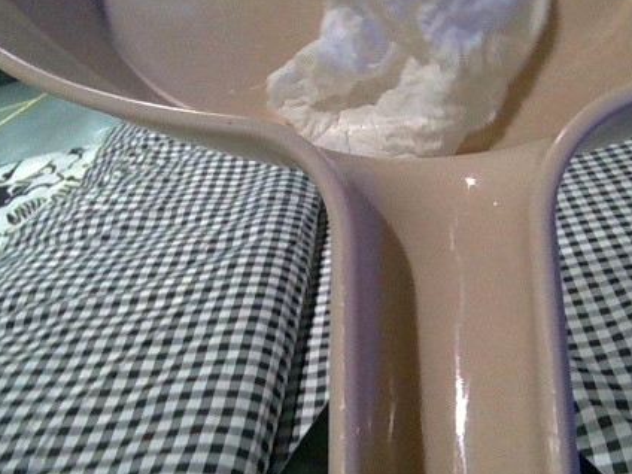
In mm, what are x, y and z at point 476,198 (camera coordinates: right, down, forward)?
(24, -6, 89)

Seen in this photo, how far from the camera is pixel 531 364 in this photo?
73 millimetres

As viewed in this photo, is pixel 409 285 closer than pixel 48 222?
Yes

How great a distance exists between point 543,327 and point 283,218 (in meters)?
0.718

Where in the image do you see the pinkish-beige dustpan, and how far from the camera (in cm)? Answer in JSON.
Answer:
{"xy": [441, 356], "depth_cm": 8.2}

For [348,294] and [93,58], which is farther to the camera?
[93,58]

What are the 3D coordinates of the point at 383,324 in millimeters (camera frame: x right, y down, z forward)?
(9, 12, 82)

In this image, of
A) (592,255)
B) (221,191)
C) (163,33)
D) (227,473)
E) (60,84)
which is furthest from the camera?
(221,191)

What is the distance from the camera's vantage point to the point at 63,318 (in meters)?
0.701

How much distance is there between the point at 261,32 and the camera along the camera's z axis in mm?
170

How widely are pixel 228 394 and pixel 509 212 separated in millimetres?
483

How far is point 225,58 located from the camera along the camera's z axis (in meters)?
0.170

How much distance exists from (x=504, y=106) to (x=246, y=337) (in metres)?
0.484

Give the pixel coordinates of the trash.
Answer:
(419, 38)

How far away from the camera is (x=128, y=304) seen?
0.695 m

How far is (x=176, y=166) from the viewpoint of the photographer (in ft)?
3.473

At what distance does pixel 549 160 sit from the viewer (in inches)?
3.02

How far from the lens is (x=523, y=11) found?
146 mm

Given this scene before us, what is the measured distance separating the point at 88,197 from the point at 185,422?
61.8cm
